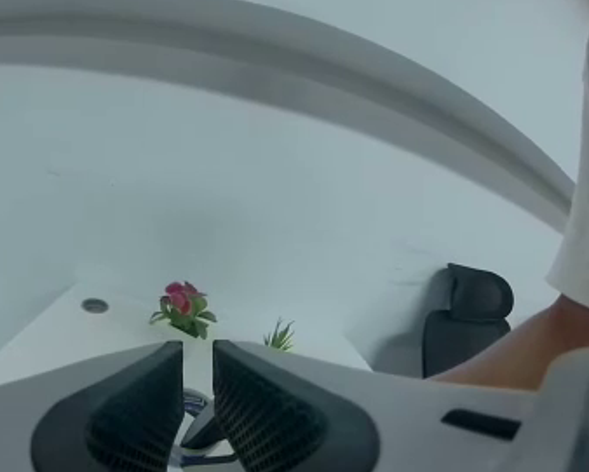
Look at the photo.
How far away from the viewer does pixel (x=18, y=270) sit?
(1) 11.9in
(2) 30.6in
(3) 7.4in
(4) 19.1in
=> 4
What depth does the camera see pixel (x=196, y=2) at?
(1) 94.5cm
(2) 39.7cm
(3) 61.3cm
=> 2
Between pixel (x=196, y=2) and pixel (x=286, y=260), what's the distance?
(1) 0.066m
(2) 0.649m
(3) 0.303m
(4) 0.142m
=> 2
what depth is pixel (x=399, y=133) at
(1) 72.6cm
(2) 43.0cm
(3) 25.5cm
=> 1
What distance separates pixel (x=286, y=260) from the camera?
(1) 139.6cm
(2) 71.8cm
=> 2
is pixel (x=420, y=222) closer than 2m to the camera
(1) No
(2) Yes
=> 2
